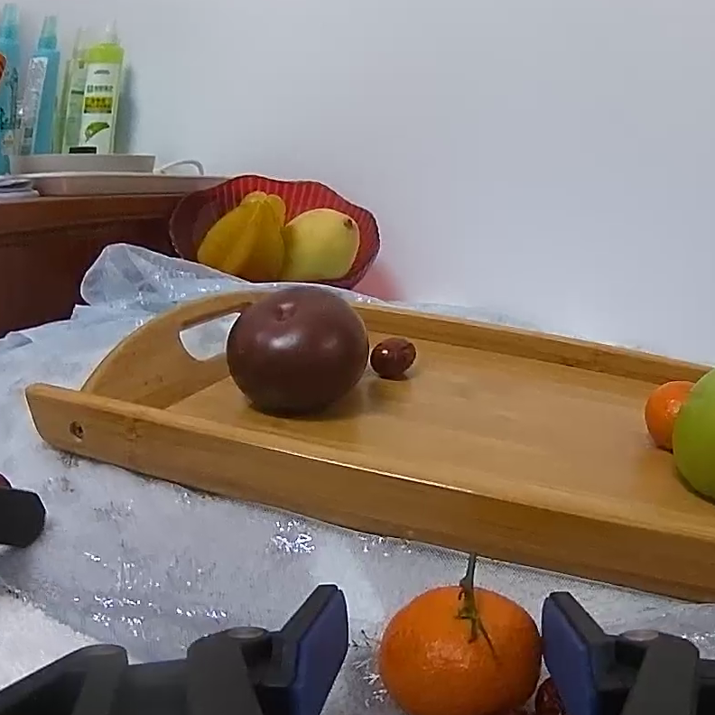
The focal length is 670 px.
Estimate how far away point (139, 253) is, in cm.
51.4
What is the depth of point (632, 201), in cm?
69.9
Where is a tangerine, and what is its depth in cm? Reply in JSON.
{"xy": [458, 652], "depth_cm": 14.9}
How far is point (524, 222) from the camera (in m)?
0.74
